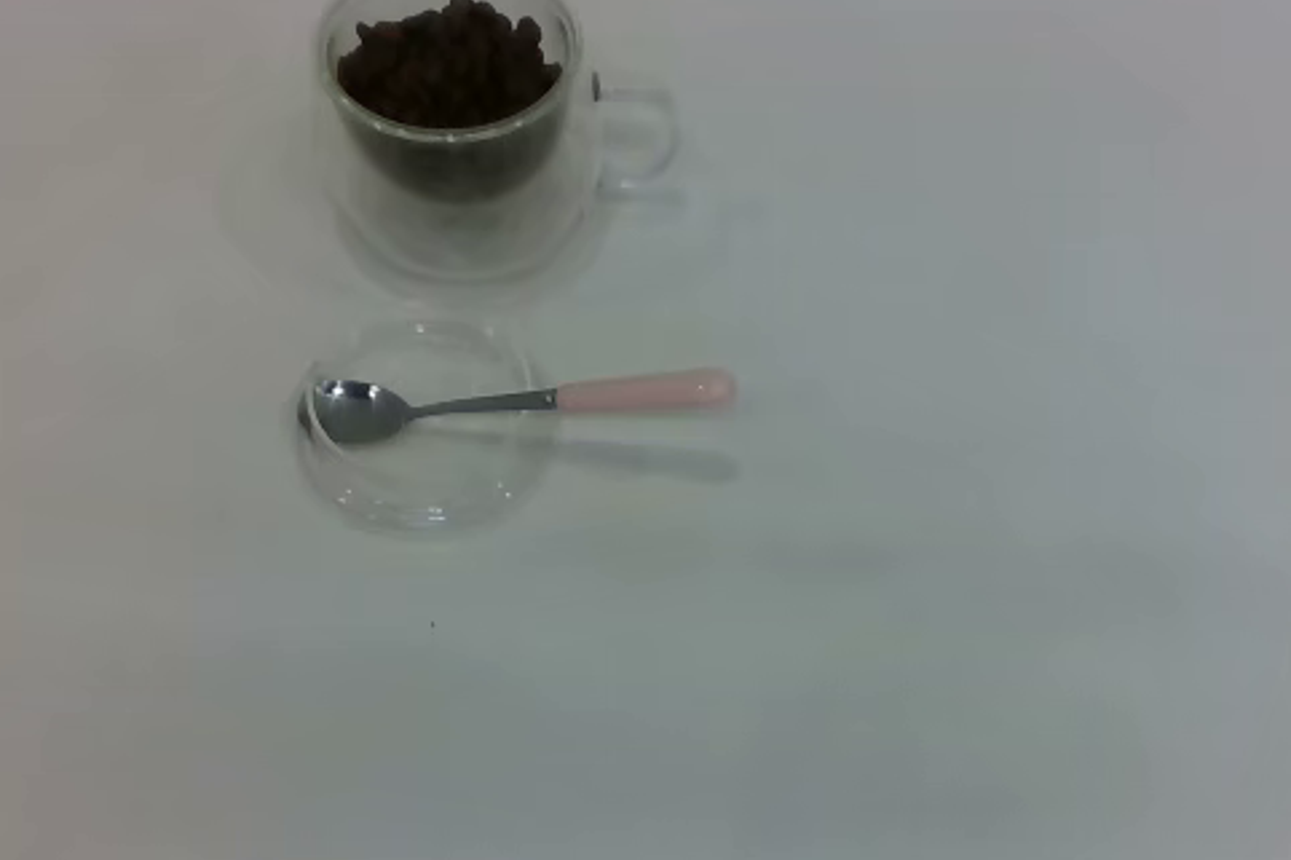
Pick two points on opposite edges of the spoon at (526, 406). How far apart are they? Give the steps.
Actual span ~ 13.9 cm
Edge pixels: (314, 412), (729, 402)
Span in pixels = sqrt((729 - 314)**2 + (412 - 402)**2) = 415 px
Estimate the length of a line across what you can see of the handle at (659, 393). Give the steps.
Actual span ~ 6.1 cm
Edge pixels: (558, 404), (736, 385)
Span in pixels = sqrt((736 - 558)**2 + (404 - 385)**2) = 179 px
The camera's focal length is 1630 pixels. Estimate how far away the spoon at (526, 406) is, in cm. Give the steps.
Distance = focal length * actual span / span in pixels = 1630 * 13.9 / 415 = 54.6 cm
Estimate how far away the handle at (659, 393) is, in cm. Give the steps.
Distance = focal length * actual span / span in pixels = 1630 * 6.1 / 179 = 55.5 cm
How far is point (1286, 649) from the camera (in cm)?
52.0
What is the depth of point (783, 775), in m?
0.49
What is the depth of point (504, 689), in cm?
50.1
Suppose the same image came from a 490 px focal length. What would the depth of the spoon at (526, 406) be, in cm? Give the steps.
Distance = focal length * actual span / span in pixels = 490 * 13.9 / 415 = 16.4 cm
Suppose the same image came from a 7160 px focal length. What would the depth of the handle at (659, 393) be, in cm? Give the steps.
Distance = focal length * actual span / span in pixels = 7160 * 6.1 / 179 = 244.0 cm
